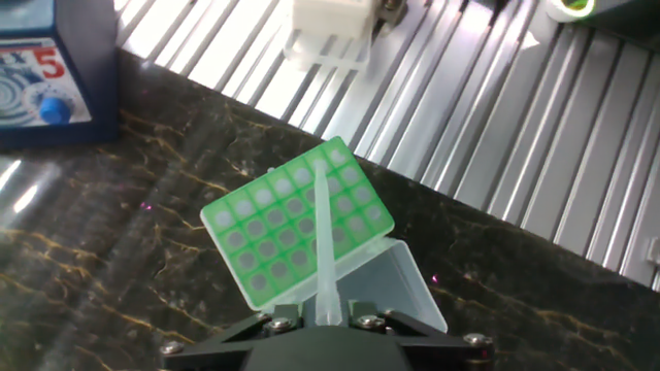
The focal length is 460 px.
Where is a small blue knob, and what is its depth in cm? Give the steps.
Location: (54, 111)
Opposite edges: (55, 98), (55, 124)
Span in the image = 124 - 98 = 26 px
Physical span ≈ 2.2 cm
Distance = focal length * physical span / span in the image = 460 * 2.2 / 26 = 38.9 cm
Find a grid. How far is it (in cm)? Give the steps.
Location: (258, 221)
Opposite edges: (226, 260), (367, 180)
Span in the image = sqrt((367 - 226)^2 + (260 - 180)^2) = 162 px
Physical span ≈ 12.1 cm
Distance = focal length * physical span / span in the image = 460 * 12.1 / 162 = 34.4 cm
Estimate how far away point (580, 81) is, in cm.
56.9
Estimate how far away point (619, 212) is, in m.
0.526
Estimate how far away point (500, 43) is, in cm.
57.0
